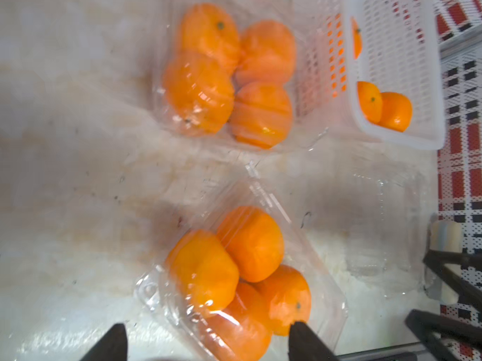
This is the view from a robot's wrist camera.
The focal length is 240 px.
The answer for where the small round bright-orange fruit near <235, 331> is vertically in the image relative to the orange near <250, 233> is down.
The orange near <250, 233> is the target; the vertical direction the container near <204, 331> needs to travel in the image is up.
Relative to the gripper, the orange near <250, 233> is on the right.
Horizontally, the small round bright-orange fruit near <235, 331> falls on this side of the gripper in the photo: right
